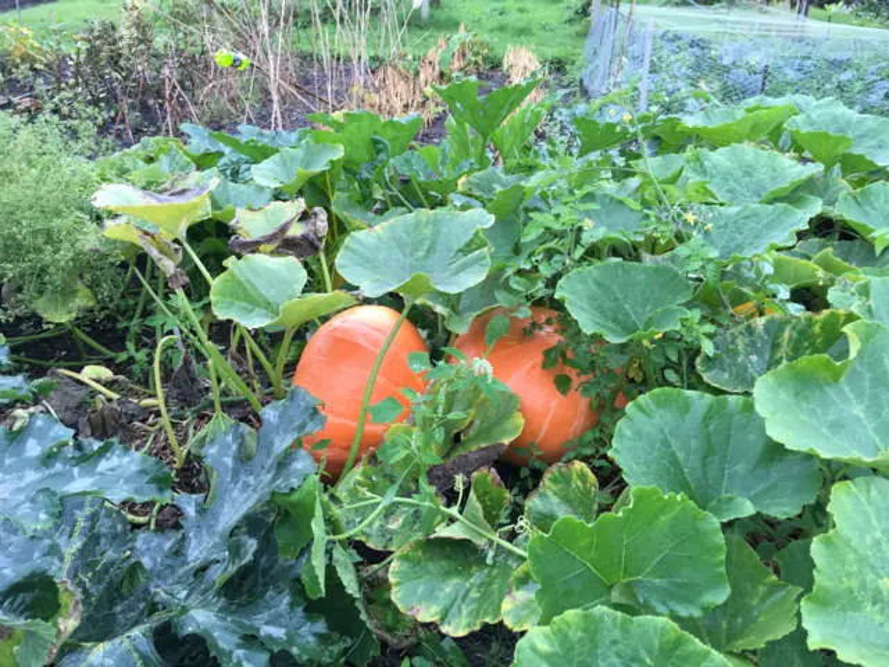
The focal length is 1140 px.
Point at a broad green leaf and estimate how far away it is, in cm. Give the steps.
Location: (711, 456)
Edges: (620, 423), (817, 492)
Size in pixels = sqrt((817 - 620)^2 + (492 - 423)^2) = 209 px
Real size: about 33.2 cm
Depth = focal length * real size / size in pixels = 1140 * 33.2 / 209 = 181.1 cm
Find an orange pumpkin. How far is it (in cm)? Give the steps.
Location: (352, 373)
Edges: (325, 468), (381, 306)
Size in pixels = sqrt((381 - 325)^2 + (468 - 306)^2) = 171 px
Real size: about 35.4 cm
Depth = focal length * real size / size in pixels = 1140 * 35.4 / 171 = 236.0 cm
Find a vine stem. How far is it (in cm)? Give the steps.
Location: (371, 391)
Edges: (338, 485), (406, 299)
Size in pixels = sqrt((406 - 338)^2 + (485 - 299)^2) = 198 px
Real size: about 37.4 cm
Depth = focal length * real size / size in pixels = 1140 * 37.4 / 198 = 215.3 cm
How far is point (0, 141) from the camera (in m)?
2.787
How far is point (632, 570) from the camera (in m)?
1.663
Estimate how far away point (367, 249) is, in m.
2.163
